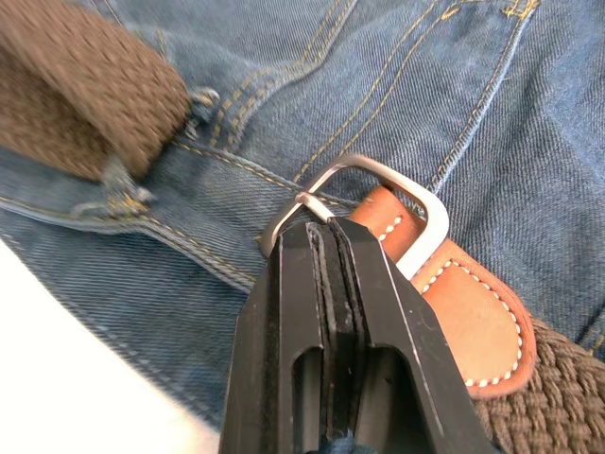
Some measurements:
depth of the spot at 193,303
=> 10.7 cm.
How far off is the silver buckle at 434,225 from the spot at 440,193?
=> 2.3 cm.
How far is it from the spot at 424,232 over to the spot at 241,349?
=> 6.1 cm.
I need to know which of the spot at 220,109 and the spot at 424,232 is farther from the camera.
=> The spot at 220,109.
Compute the depth of the silver buckle at 434,225 in camera coordinates.
=> 10.0 cm.
depth of the spot at 276,202
=> 11.7 cm.
Not the pixel distance, the real one: how far is the spot at 220,109 from the spot at 509,241?
=> 10.5 cm.
